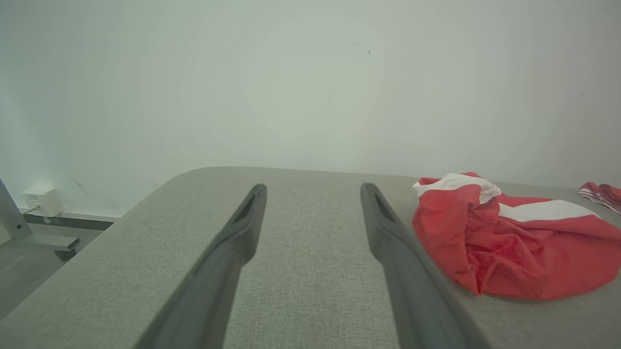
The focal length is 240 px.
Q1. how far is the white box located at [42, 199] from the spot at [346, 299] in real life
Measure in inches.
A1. roughly 39.6 in

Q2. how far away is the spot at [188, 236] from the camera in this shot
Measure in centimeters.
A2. roughly 30.6 cm

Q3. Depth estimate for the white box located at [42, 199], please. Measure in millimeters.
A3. roughly 712 mm

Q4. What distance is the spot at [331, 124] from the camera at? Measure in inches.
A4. roughly 24.2 in

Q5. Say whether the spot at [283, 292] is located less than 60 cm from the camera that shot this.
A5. yes

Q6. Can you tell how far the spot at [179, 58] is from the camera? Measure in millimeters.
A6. roughly 565 mm

